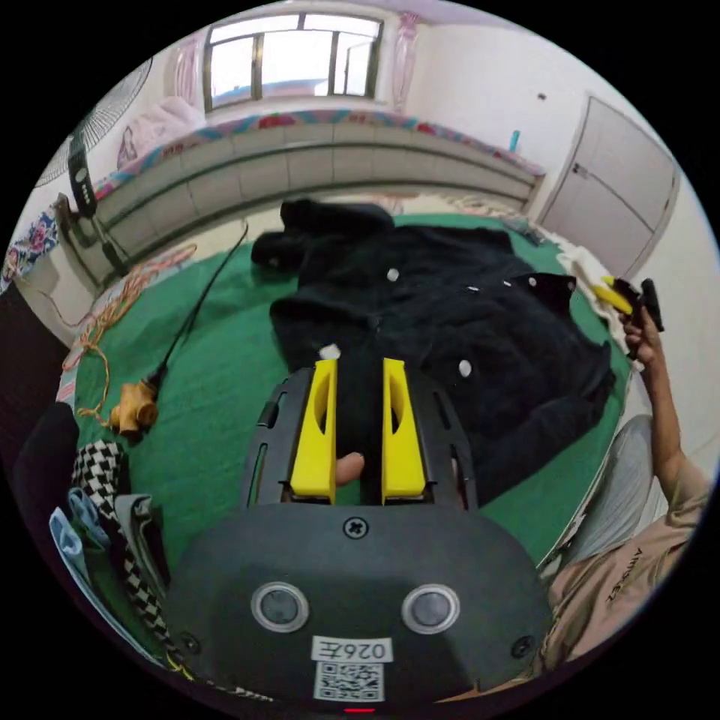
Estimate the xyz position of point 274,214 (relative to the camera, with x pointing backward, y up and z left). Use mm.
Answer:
(-456, 410, 241)

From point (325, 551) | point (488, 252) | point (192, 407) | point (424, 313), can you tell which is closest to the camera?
point (325, 551)

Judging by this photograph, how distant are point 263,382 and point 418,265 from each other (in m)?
0.328

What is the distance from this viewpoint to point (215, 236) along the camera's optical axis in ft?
1.317

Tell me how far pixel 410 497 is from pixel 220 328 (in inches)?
13.19

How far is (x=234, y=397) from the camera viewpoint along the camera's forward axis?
225 millimetres

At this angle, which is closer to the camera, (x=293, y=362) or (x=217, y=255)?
(x=293, y=362)

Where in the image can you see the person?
[637,555]

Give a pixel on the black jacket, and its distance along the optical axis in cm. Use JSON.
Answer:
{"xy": [451, 337], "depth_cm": 26.9}

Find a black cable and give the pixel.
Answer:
(202, 301)

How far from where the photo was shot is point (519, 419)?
0.743ft

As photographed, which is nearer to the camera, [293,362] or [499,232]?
[293,362]

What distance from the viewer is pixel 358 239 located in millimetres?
348

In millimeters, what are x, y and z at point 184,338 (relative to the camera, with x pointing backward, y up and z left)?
(-265, 44, 290)

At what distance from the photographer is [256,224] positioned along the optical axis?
0.423 m

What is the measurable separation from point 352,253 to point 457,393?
28.0cm

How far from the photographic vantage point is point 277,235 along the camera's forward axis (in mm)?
296

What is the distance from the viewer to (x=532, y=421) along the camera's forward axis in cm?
20.4

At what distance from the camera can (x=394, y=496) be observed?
6.2 centimetres

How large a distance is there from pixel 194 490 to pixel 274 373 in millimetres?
175

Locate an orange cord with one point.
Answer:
(114, 304)

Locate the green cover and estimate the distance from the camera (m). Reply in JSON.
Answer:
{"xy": [217, 375], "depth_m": 0.237}
